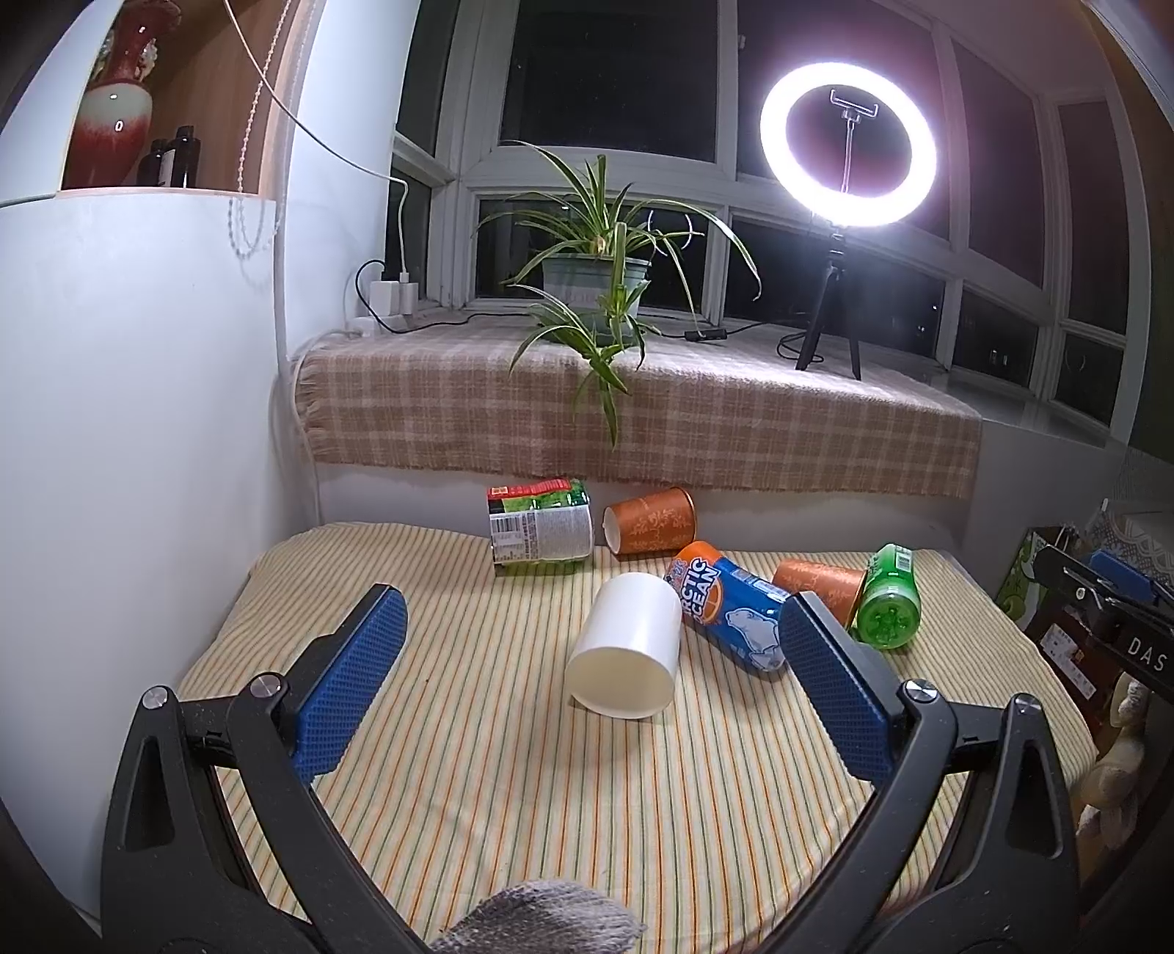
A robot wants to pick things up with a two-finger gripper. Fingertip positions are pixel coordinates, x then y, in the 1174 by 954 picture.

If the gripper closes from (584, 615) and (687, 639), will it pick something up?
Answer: Yes

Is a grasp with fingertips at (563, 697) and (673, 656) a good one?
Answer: No

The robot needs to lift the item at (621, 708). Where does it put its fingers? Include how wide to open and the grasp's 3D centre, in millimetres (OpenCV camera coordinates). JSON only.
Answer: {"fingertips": [[572, 626], [691, 649]], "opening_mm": 87, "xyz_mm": [31, 123, 306]}

